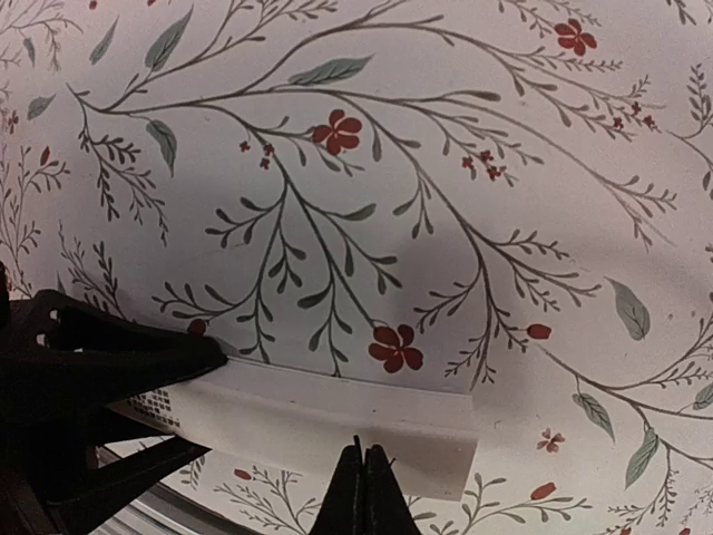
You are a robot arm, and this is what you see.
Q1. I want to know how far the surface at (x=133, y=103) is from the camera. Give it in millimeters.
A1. Maybe 133 mm.

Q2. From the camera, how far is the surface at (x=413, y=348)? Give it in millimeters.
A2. 123 mm from the camera.

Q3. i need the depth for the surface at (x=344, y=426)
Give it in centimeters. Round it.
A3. Close to 10 cm.

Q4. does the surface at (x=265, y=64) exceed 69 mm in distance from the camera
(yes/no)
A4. Yes

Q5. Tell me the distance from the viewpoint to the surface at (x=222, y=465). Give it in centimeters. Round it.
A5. It's roughly 15 cm from the lens.

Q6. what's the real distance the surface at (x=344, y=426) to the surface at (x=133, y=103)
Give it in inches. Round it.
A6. The distance is about 6 in.

